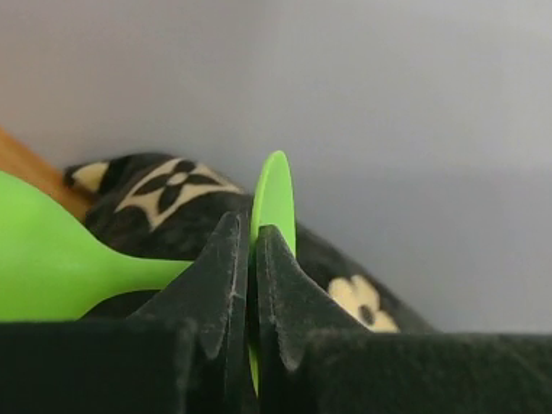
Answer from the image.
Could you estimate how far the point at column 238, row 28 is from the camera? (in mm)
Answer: 651 mm
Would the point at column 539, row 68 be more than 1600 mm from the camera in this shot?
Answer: no
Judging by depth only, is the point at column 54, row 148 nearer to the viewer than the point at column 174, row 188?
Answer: no
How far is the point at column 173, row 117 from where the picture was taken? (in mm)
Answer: 723 mm
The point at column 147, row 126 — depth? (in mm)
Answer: 732 mm
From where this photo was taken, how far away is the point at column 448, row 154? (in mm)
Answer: 741 mm
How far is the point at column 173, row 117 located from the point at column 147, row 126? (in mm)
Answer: 38 mm
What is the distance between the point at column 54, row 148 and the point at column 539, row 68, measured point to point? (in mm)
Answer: 628 mm
